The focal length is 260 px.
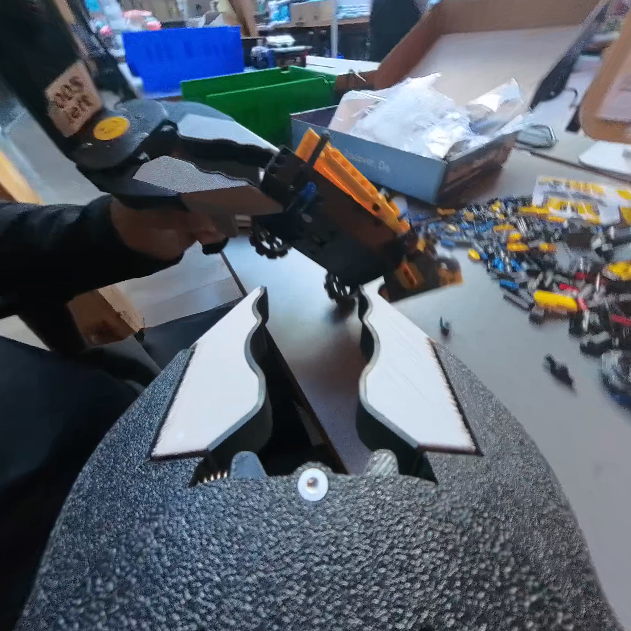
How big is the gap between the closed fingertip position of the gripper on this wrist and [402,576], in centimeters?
12.5

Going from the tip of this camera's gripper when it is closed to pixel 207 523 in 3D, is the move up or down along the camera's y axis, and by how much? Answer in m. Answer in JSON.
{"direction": "down", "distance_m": 0.050}

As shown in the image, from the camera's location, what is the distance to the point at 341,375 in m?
0.212

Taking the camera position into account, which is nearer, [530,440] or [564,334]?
[530,440]

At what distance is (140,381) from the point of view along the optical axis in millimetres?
307

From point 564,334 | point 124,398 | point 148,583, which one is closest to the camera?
point 148,583

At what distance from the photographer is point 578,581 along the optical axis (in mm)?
43

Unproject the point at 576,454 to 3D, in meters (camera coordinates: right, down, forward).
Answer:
(0.166, 0.089, 0.169)

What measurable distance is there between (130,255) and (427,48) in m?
0.774

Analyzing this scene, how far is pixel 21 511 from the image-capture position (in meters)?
0.144

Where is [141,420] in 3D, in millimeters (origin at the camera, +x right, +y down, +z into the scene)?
(-44, 27, 68)

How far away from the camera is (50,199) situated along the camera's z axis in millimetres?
2171

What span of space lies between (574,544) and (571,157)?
671mm

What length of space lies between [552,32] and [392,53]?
277mm

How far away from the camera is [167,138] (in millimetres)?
197

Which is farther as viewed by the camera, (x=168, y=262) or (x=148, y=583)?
(x=168, y=262)

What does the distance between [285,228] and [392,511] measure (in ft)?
0.557

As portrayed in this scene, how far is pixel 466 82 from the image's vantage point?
51.0 centimetres

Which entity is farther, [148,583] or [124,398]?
[124,398]

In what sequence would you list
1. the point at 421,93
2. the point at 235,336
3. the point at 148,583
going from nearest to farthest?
the point at 148,583
the point at 235,336
the point at 421,93

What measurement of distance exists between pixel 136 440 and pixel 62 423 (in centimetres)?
18.9

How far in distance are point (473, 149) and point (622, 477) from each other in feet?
1.224

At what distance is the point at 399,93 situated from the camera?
0.418 metres

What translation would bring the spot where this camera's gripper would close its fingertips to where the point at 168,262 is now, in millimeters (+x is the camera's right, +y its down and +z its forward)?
(-156, -43, 129)

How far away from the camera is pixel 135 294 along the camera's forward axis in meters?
1.300

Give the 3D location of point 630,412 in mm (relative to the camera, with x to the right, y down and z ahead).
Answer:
(218, 67, 184)

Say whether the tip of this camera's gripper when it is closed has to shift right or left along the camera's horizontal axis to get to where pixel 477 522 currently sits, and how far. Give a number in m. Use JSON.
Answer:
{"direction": "right", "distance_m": 0.029}
